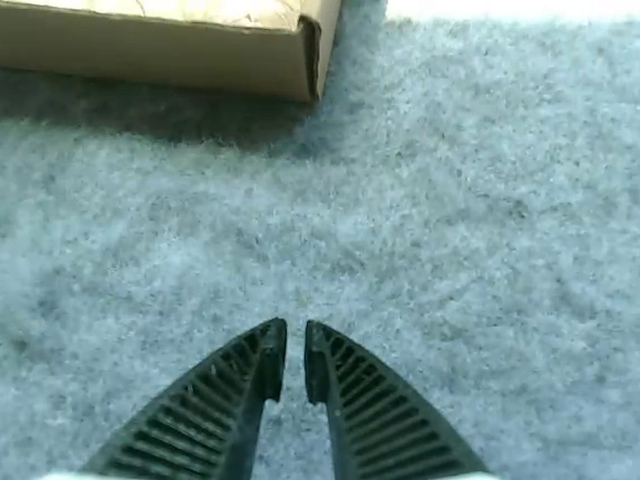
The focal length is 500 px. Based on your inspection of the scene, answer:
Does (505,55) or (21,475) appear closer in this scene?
(21,475)

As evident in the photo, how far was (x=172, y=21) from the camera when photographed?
0.483 feet

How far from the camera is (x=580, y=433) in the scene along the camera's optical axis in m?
0.14

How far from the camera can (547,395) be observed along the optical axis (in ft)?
0.47

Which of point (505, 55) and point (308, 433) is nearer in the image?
point (308, 433)

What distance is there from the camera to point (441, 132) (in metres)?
0.17

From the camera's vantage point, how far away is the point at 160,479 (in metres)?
0.08

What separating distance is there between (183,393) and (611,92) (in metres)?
0.17

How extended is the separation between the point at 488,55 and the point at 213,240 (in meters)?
0.12

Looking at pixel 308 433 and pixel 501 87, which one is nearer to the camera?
pixel 308 433

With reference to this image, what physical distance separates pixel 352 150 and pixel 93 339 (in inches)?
4.10

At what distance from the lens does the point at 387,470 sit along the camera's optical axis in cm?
8.3

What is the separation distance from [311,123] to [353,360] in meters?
0.10

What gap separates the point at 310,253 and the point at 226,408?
73 millimetres

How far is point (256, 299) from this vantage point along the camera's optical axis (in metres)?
0.16

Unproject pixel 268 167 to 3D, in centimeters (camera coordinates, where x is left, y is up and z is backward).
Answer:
(1.8, 2.5, -17.3)

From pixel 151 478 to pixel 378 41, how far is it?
16.3cm

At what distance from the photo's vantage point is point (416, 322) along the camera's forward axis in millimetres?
154

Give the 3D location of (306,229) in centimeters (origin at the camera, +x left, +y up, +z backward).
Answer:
(0.5, 0.3, -16.5)

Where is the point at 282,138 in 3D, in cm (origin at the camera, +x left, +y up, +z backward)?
(1.3, 3.6, -17.7)

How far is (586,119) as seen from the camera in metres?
0.17
